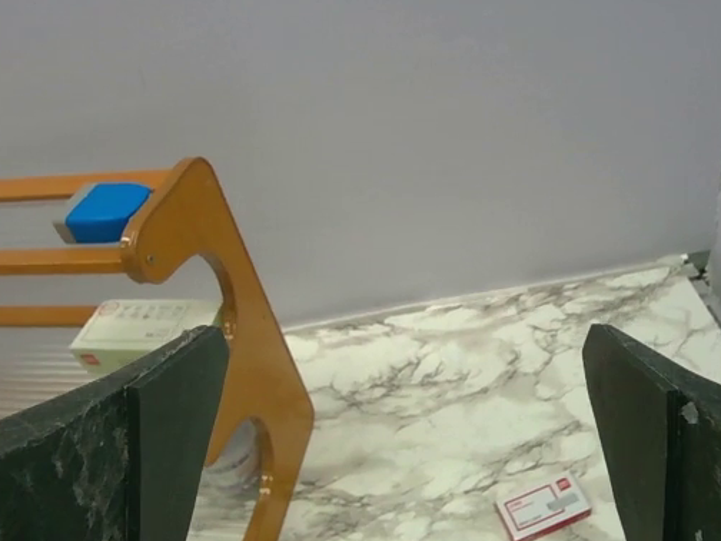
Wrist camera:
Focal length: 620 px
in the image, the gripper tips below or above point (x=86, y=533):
Above.
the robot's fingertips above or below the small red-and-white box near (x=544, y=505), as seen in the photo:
Above.
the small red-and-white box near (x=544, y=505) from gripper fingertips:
417 millimeters.
